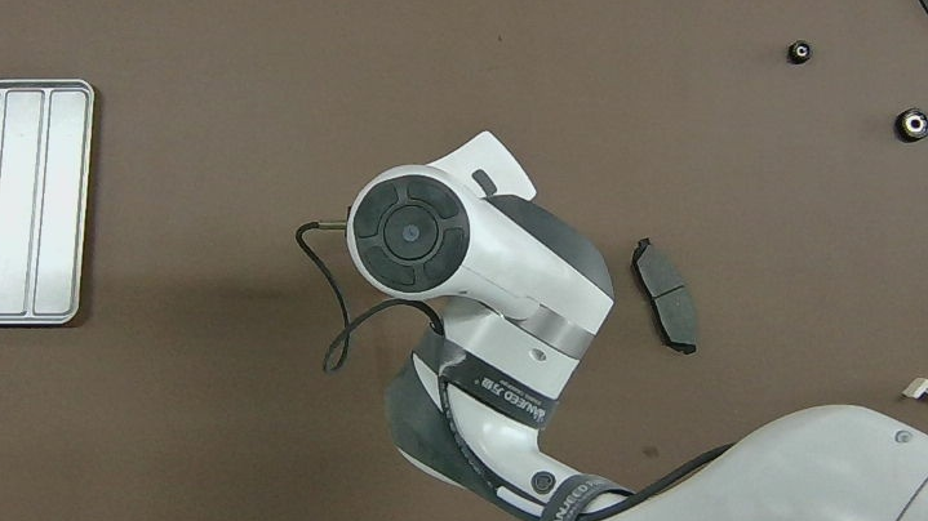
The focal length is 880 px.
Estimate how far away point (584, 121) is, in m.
0.895
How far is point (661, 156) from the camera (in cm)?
88.6
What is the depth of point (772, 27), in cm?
90.6
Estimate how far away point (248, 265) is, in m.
0.868
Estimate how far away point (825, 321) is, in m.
0.868
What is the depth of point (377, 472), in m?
0.848
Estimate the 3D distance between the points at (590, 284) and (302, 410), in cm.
41.1
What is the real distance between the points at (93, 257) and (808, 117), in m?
0.723
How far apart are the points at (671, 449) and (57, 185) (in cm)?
65.3
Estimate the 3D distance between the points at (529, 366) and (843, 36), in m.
0.552
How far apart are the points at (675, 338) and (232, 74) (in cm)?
51.4
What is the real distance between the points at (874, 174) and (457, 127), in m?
0.421
